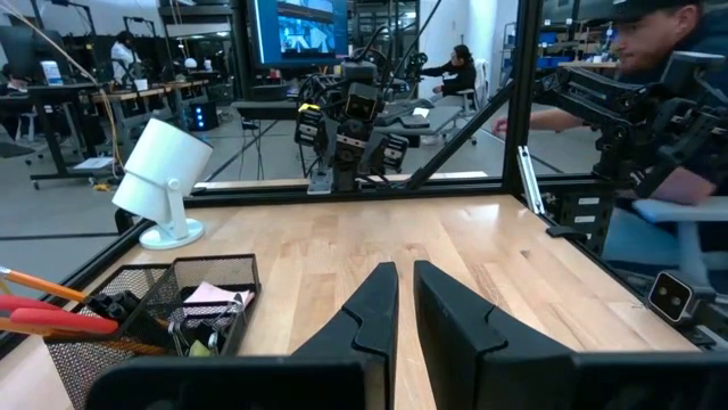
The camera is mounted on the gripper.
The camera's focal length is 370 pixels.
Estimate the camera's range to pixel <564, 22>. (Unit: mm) Around 4380 millimeters.
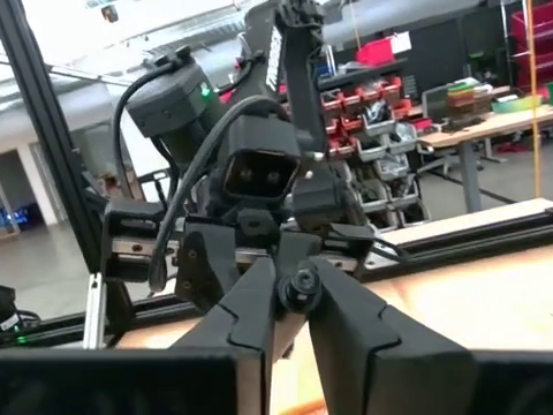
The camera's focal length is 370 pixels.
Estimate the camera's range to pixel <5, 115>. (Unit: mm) Around 4057 millimeters.
